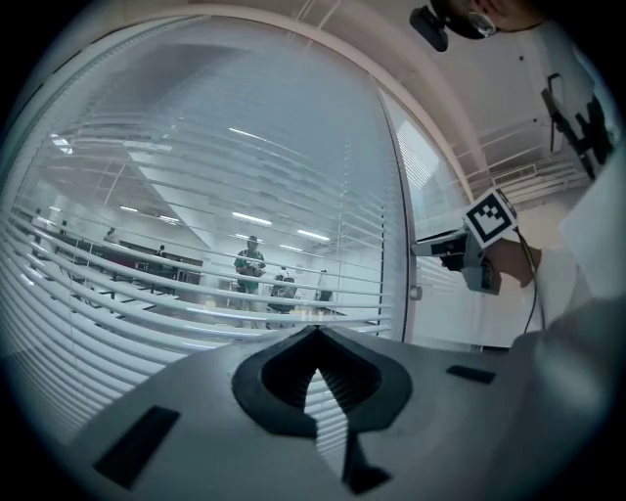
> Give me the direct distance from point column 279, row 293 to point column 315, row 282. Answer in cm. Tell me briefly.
Around 5.4cm.
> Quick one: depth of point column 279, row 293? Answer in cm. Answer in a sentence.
The camera is 18.5cm from point column 279, row 293.
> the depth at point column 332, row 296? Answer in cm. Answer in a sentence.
I'd say 21.5cm.
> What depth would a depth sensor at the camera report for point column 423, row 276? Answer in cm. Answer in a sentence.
Its depth is about 32.7cm.
